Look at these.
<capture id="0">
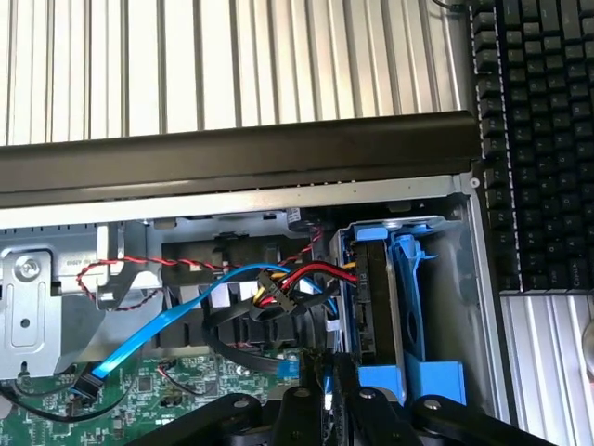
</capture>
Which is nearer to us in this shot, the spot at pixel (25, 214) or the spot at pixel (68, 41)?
The spot at pixel (25, 214).
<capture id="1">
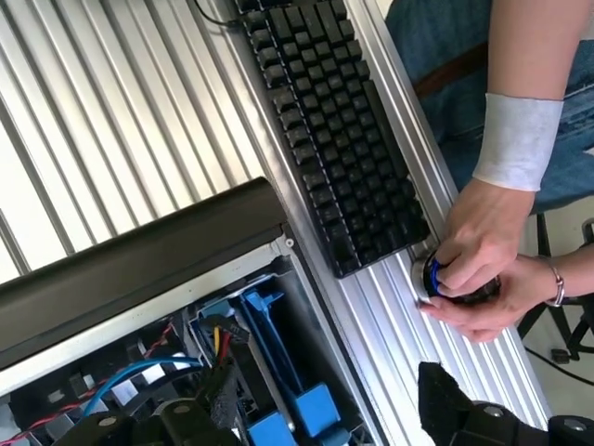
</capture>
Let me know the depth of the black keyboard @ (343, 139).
About 38.2 centimeters from the camera.
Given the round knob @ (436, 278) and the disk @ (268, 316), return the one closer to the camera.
The disk sits closer.
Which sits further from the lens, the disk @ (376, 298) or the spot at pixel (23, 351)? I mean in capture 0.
The spot at pixel (23, 351) sits farther back.
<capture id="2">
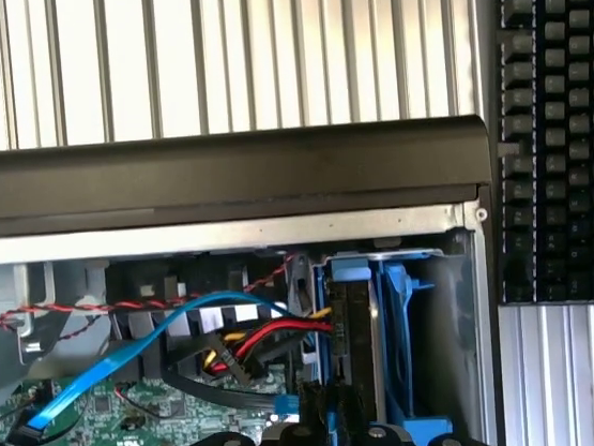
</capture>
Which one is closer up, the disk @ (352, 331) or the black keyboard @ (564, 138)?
The disk is closer to the camera.
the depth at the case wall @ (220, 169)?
Estimated at 17.1 centimeters.
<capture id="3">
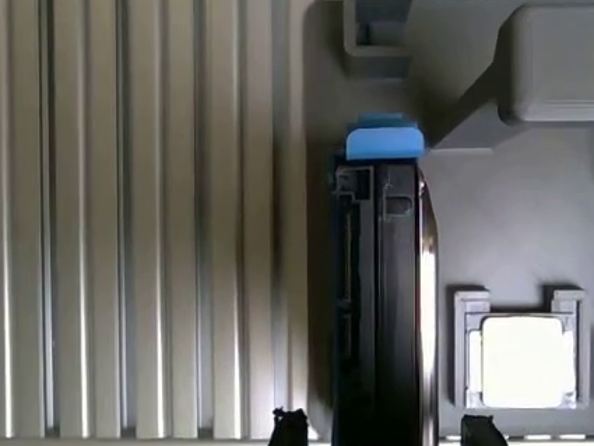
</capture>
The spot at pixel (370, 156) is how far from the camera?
Roughly 11.4 centimeters from the viewpoint.
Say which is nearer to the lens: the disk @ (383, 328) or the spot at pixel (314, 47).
The disk @ (383, 328) sits closer.
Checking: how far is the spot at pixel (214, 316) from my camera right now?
The depth is 28.5 centimeters.
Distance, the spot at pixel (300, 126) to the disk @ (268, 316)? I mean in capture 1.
Approximately 20.8 centimeters.
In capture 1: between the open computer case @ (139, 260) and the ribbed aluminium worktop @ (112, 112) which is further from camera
Looks like the ribbed aluminium worktop.
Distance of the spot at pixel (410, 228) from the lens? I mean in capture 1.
It's roughly 40.0 centimeters from the lens.
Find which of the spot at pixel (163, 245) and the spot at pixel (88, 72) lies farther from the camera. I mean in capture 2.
The spot at pixel (88, 72), by depth.
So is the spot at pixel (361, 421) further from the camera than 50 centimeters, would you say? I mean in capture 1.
No.
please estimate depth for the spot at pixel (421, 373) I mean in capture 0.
It's 18.7 centimeters away.
